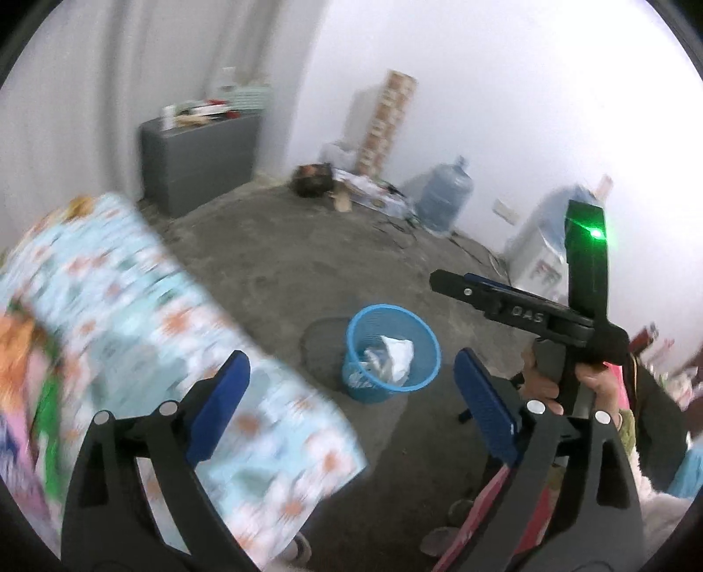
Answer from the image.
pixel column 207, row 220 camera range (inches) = 41.9
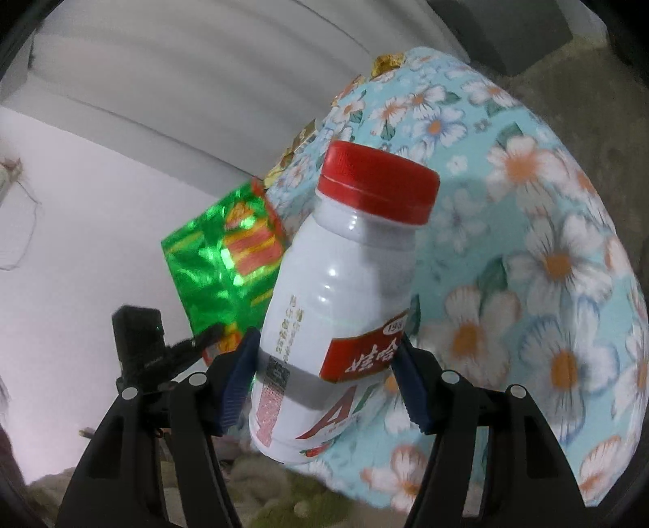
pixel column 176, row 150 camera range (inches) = 41.5
